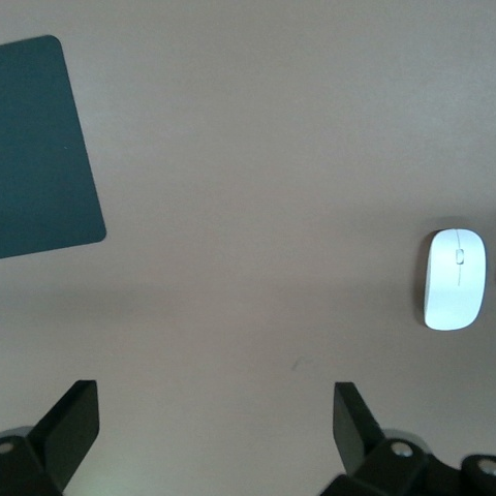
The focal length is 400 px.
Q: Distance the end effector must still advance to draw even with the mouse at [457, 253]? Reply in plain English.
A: Along the gripper's pointing direction, the mouse at [457, 253] lies ahead of the fingertips by 0.250 m.
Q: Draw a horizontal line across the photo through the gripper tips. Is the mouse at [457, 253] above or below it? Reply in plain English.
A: The mouse at [457, 253] appears above the gripper tips in the photo.
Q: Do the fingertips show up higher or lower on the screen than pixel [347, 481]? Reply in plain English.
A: In the photo, the fingertips appear higher than pixel [347, 481].
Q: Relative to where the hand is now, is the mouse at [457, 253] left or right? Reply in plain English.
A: Relative to my fingers, the mouse at [457, 253] is on my right.
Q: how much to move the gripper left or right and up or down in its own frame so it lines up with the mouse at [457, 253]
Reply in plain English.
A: To line the gripper up with the mouse at [457, 253] in its own frame, it should move 0.232 m right and 0.039 m up.
